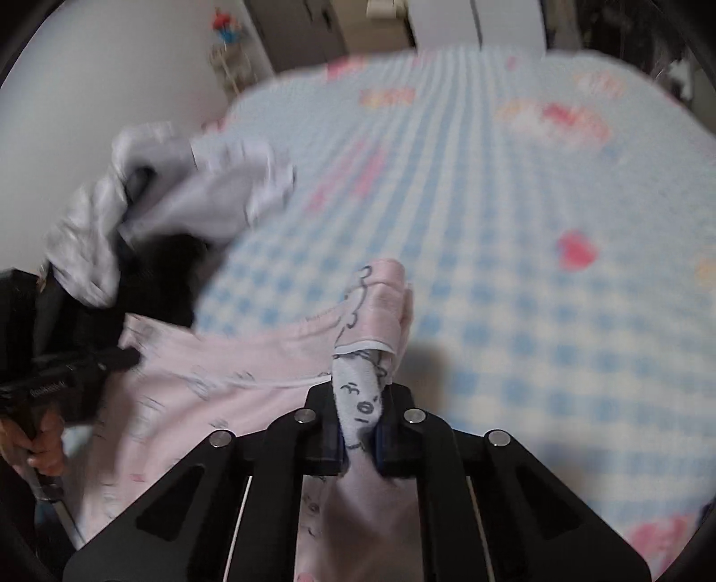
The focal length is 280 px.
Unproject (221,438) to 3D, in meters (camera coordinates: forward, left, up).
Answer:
(0.066, 0.039, -0.043)

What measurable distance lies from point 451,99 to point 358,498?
1.733ft

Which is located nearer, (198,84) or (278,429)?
(278,429)

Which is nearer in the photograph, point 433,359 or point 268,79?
point 433,359

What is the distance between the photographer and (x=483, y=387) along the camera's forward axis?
0.127 m

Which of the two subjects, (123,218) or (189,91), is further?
(189,91)

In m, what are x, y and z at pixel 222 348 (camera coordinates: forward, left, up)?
(0.181, 0.096, -0.041)

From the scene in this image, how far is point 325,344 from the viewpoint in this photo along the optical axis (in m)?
0.167

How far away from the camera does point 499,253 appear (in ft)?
0.574

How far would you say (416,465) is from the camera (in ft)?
0.217

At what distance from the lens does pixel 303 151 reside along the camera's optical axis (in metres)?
0.376

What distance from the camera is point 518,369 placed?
12.5cm

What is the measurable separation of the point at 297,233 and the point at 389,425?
209 millimetres

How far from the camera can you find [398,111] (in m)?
0.384

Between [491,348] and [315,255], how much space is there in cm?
15.2

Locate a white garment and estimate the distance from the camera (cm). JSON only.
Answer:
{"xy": [193, 197], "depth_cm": 23.6}

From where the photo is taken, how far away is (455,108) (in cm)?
34.5

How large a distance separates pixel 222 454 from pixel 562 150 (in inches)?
15.58

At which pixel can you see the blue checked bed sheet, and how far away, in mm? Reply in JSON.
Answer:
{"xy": [515, 233], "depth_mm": 181}
